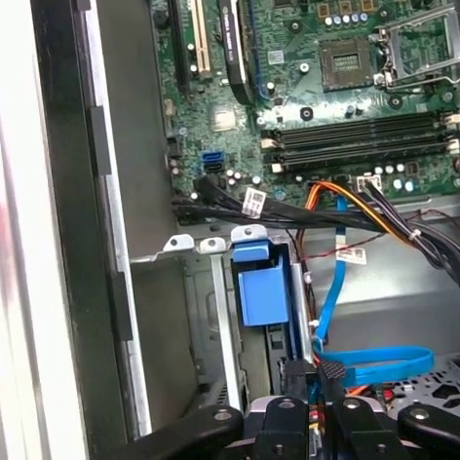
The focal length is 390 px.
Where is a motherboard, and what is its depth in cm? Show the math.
Position in the image: (292, 89)
Endpoints: (163, 98), (456, 98)
Apparent size = 456 - 163 = 293 px
Real size: about 24.7 cm
Depth = focal length * real size / apparent size = 390 * 24.7 / 293 = 32.9 cm
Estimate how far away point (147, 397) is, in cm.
17.8
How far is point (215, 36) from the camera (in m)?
0.321
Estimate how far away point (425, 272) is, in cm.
34.0
